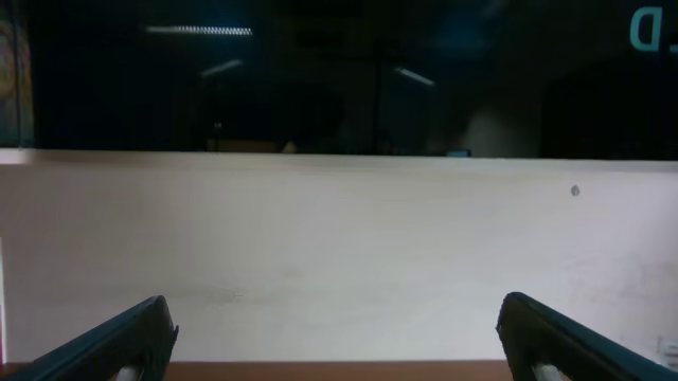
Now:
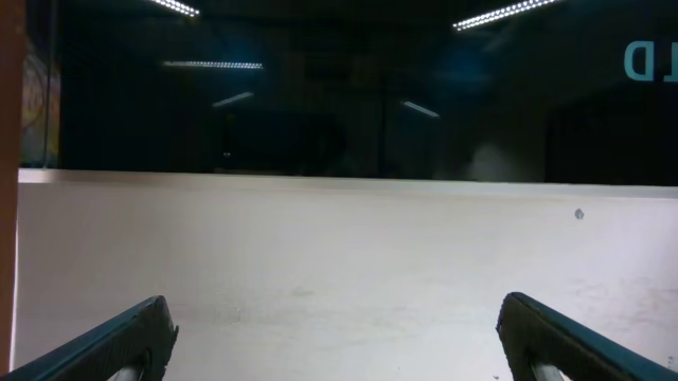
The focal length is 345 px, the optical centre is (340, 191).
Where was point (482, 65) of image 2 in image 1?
[482, 33]
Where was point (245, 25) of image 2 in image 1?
out of view
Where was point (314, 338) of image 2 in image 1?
[308, 315]
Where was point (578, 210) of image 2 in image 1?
[575, 186]
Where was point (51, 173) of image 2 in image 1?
[28, 153]
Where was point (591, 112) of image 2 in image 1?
[593, 85]
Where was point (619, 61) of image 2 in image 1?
[625, 29]
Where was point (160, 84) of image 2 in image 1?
[140, 54]
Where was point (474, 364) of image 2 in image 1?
[466, 338]
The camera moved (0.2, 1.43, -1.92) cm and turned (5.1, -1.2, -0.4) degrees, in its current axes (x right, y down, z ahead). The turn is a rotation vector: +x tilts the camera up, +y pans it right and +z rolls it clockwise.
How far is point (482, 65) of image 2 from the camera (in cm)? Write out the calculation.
Match in image 1: (482, 33)
Lens distortion: small
Without the rotation = (482, 33) rotated by (-5.1, 1.2, 0.4) degrees = (486, 69)
Parallax in x = 486 - 482 = 4 px, too small to triangulate
Depth by eye ≈ 69.2 cm
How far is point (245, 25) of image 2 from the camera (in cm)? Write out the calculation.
Match in image 1: out of view, so can't triangulate
Depth by eye ≈ 68.3 cm
